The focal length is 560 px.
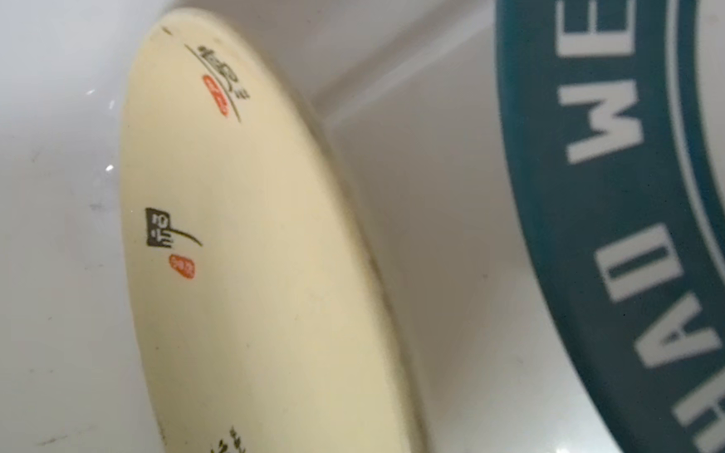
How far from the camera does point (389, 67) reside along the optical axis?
0.423 ft

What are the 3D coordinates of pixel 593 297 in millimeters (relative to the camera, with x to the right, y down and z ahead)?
(34, 10, 80)

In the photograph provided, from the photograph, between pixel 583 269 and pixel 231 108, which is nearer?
pixel 583 269

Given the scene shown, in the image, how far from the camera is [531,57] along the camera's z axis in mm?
77

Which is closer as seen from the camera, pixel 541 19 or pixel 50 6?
pixel 541 19

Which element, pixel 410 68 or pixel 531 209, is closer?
pixel 531 209

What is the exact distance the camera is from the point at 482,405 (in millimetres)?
134

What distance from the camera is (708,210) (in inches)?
2.88

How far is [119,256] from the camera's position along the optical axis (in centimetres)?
20.9

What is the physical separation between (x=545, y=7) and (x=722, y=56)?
2.5 cm

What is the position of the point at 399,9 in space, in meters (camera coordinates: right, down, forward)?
(0.009, -0.046, 0.123)

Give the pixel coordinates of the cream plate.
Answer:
(260,322)

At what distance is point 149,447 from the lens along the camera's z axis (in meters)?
0.204

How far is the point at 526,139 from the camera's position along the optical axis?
0.080 metres

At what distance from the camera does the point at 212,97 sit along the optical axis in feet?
0.454

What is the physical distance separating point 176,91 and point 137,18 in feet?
0.064

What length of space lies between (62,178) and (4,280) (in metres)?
0.033
